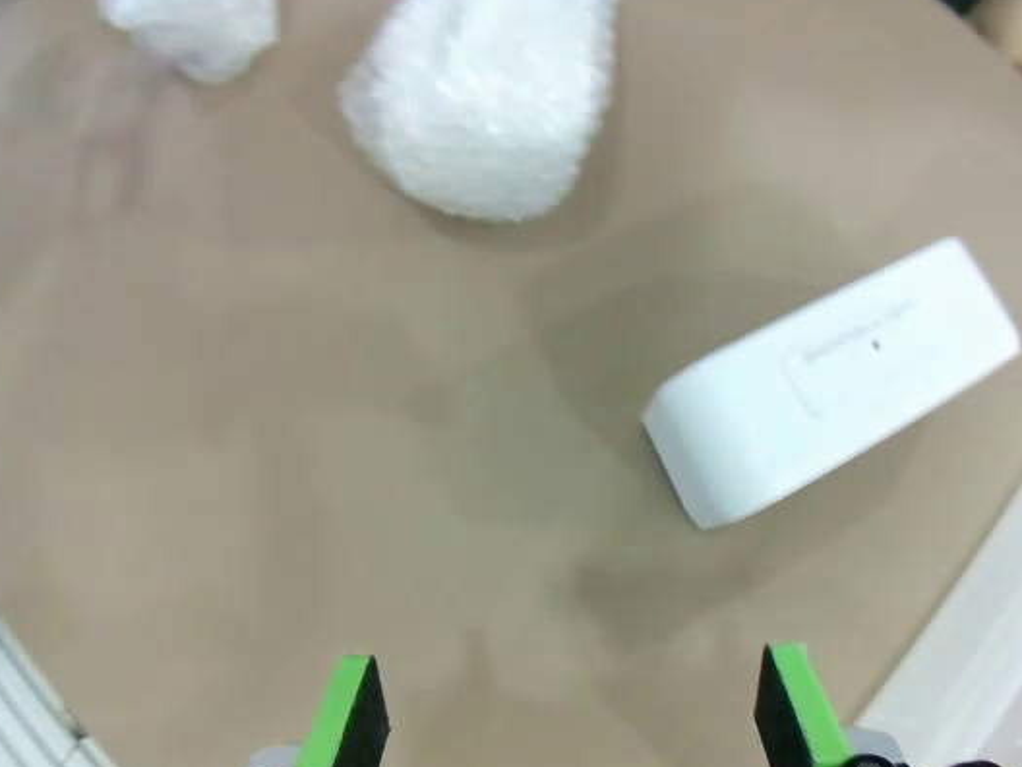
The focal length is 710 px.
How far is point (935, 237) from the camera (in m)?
0.293
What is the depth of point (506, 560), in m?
0.268
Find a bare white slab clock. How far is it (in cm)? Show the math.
Pixel: (831, 376)
Opposite edges: (792, 312), (867, 448)
Apparent size = √((867 - 792)² + (448 - 312)²) = 155 px
True size ≈ 4.8 cm
Distance from the camera = focal length × true size / apparent size = 710 × 4.8 / 155 = 22.0 cm
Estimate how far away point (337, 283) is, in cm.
27.6
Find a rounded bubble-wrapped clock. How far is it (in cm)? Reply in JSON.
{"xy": [484, 95], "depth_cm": 20.0}
